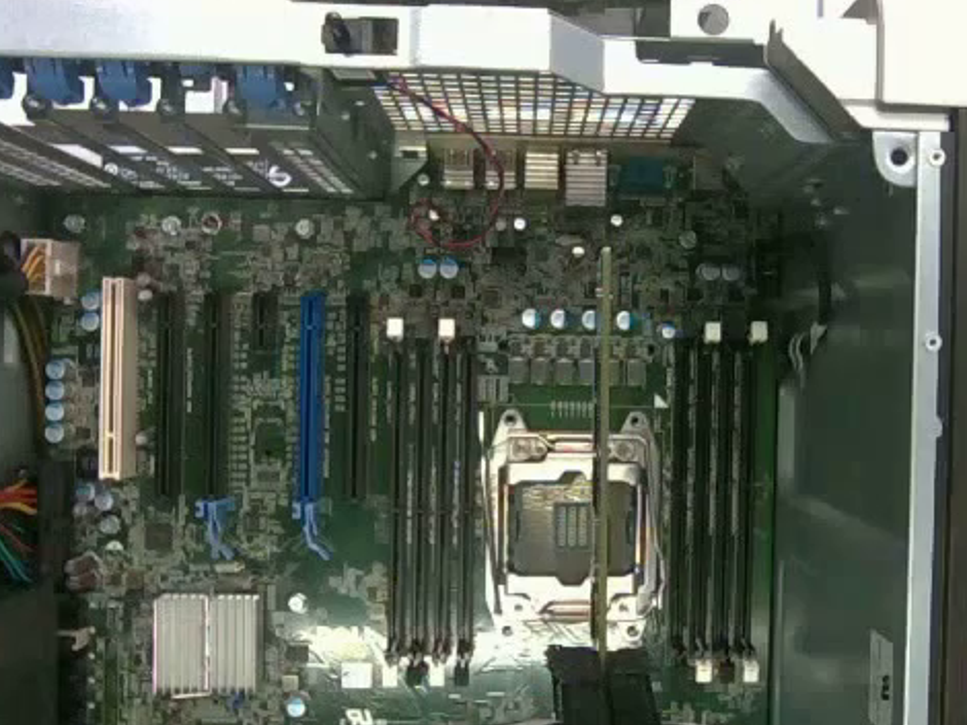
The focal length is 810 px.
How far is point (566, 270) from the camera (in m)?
0.378
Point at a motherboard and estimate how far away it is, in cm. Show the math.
Pixel: (332, 563)
Endpoints: (74, 520), (775, 458)
Apparent span = √((775 - 74)² + (520 - 458)²) = 704 px
Physical span ≈ 32.0 cm
Depth = focal length × physical span / apparent span = 810 × 32.0 / 704 = 36.8 cm
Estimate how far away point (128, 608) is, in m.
0.363
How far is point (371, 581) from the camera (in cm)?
37.3
